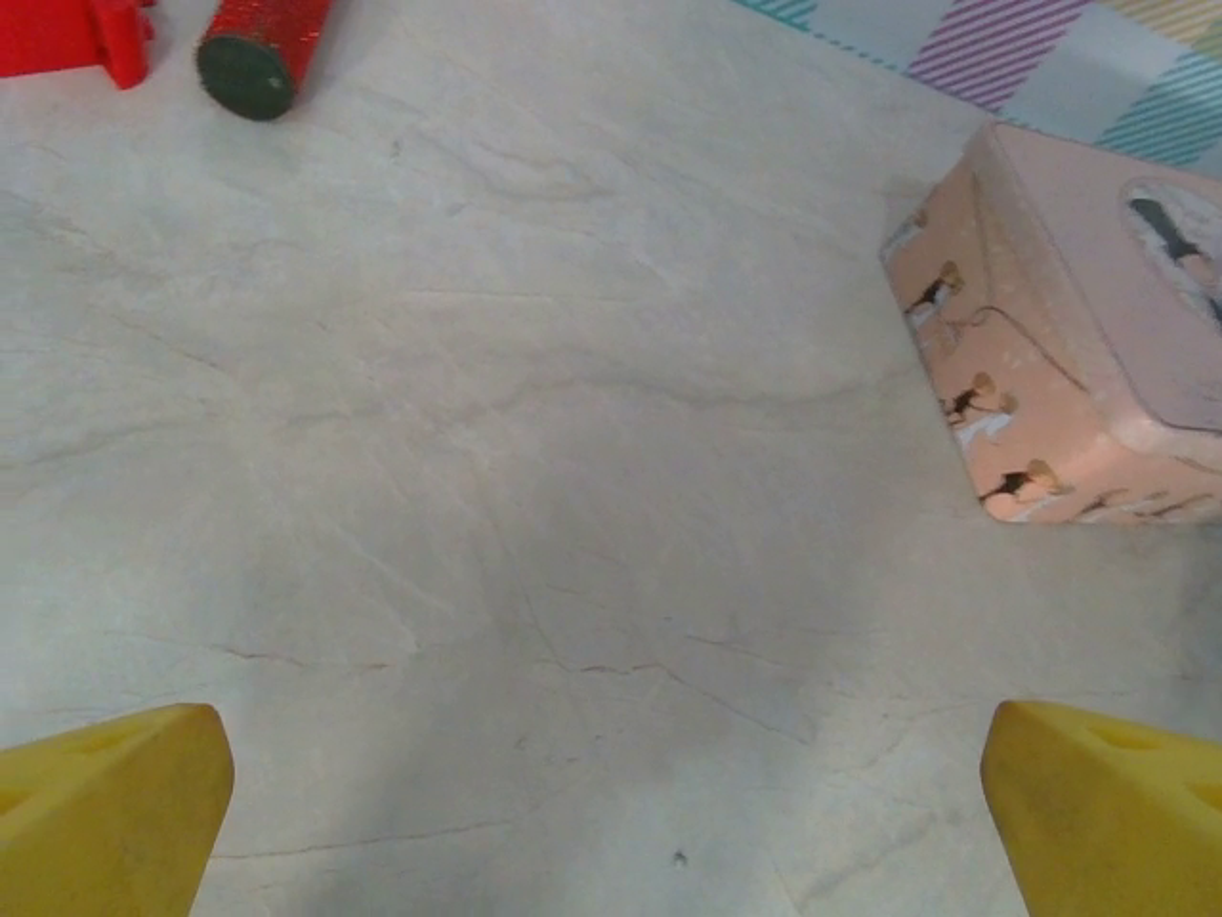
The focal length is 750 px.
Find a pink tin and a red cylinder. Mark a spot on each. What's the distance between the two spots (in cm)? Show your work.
Pink tin: pixel (1070, 365), depth: about 30.5 cm
Red cylinder: pixel (270, 39), depth: about 29.5 cm
Offset in the image plane: about 34.9 cm
Depth offset = 30.5 - 29.5 = 1.0 cm
Straight-line distance = sqrt(offset in the image plane^2 + depth offset^2) = sqrt(34.9^2 + 1.0^2) = 34.9 cm
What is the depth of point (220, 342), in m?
0.26
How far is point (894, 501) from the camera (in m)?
0.33
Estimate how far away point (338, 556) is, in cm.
24.1
